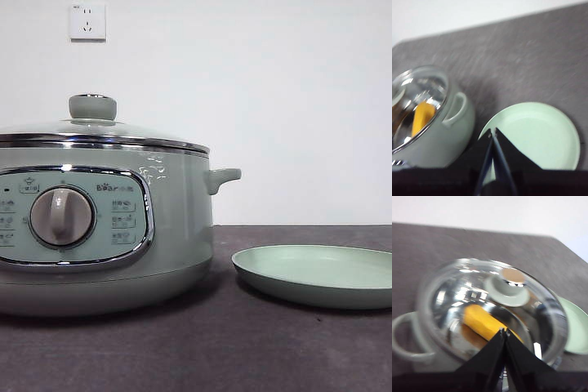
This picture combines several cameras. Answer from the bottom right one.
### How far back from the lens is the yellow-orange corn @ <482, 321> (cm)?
roughly 35.9 cm

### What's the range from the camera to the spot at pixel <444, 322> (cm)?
roughly 36.7 cm

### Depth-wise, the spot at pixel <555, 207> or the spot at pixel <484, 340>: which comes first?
the spot at pixel <484, 340>

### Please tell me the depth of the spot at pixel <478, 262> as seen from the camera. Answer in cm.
roughly 37.7 cm

